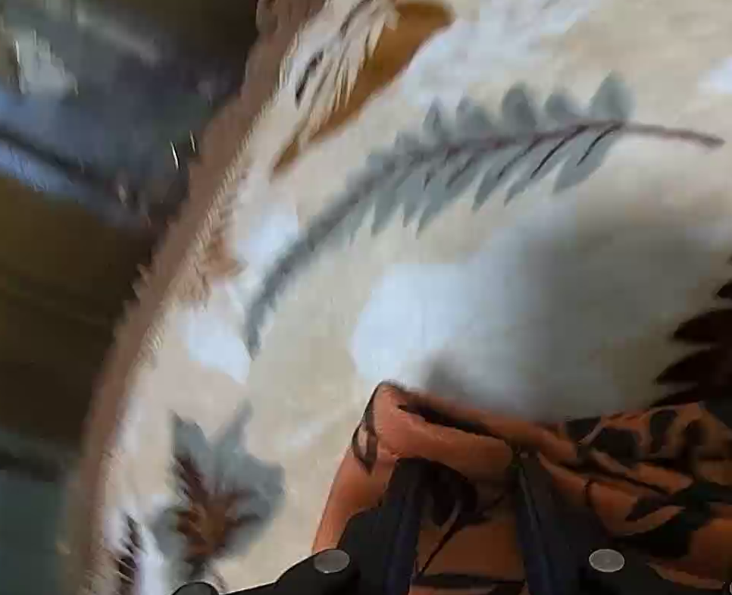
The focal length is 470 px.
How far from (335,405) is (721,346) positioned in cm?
13.6

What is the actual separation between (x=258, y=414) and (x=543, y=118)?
18.2 cm

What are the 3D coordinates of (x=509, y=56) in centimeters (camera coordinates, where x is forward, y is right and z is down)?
(18.9, 6.0, -11.4)

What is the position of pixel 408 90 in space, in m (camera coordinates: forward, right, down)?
(0.226, 0.018, -0.108)

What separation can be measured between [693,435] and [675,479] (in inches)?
0.43

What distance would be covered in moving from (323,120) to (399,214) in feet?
0.444

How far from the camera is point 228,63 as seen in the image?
33.02 inches

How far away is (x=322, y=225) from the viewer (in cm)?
24.5

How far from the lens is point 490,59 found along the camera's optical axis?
0.643ft

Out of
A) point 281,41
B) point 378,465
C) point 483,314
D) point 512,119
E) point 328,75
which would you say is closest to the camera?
point 378,465

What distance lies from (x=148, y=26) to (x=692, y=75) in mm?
929

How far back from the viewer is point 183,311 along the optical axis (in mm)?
368

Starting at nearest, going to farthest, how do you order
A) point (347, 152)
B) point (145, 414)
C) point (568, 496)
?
point (568, 496), point (347, 152), point (145, 414)

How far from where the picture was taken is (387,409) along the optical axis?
0.417 feet

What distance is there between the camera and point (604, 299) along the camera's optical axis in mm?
121

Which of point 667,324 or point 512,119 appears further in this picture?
point 512,119

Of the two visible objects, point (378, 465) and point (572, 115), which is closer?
point (378, 465)

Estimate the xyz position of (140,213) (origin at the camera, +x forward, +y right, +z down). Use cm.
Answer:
(79.7, -42.9, -16.4)

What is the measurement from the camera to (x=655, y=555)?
0.242ft

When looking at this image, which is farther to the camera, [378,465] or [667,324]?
[378,465]

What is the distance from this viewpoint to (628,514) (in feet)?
0.267

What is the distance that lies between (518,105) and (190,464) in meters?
0.262

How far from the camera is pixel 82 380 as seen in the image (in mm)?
768
